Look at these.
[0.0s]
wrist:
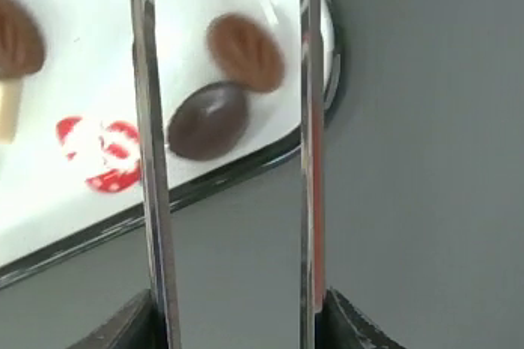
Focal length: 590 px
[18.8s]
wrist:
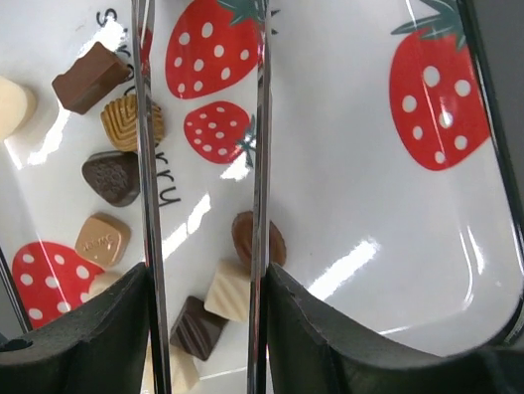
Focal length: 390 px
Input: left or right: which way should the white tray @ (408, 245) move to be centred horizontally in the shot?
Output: Left
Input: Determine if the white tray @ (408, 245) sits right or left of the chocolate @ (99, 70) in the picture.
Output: Right
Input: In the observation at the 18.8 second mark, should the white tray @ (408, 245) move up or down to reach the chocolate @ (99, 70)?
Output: Up
